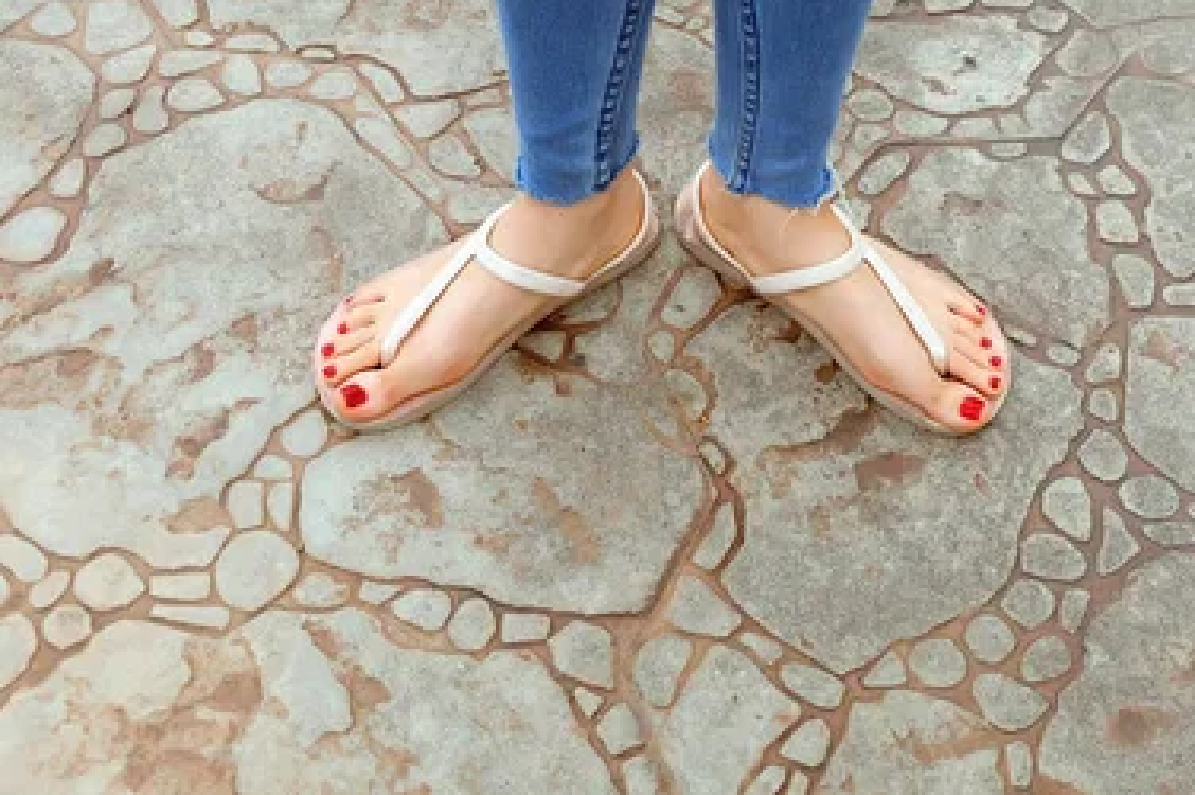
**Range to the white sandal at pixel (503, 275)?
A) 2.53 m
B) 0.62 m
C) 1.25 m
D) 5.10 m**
C

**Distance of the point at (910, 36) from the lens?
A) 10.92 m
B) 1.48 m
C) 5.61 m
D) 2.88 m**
B

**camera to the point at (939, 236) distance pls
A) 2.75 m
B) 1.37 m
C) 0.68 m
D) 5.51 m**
B

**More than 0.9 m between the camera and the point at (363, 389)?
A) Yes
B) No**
A

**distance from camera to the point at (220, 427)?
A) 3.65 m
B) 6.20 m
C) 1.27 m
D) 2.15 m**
C

